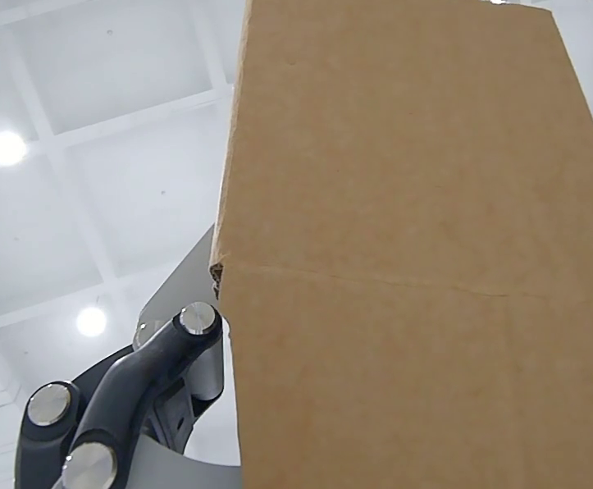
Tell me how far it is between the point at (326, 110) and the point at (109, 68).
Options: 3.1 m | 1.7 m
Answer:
3.1 m
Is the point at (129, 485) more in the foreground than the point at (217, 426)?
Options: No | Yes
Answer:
Yes
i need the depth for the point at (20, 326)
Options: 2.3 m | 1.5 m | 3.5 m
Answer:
3.5 m
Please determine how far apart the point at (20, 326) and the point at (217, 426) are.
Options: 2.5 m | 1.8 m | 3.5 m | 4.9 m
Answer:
2.5 m
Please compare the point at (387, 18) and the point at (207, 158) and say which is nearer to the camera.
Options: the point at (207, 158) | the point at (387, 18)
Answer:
the point at (387, 18)
